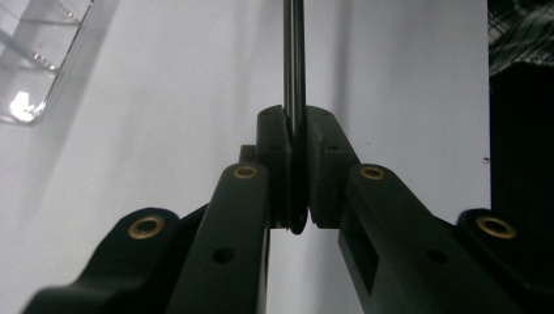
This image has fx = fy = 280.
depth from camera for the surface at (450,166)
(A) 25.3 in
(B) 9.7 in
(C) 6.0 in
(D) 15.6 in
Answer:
C
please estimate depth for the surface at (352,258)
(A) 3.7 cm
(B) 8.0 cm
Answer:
B
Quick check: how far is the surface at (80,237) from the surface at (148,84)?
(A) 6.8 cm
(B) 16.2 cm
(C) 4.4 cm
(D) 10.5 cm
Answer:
D
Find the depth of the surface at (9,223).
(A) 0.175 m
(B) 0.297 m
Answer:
A
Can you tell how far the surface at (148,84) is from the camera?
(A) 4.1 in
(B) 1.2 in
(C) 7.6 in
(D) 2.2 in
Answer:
C
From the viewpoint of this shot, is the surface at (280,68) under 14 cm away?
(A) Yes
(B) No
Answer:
B
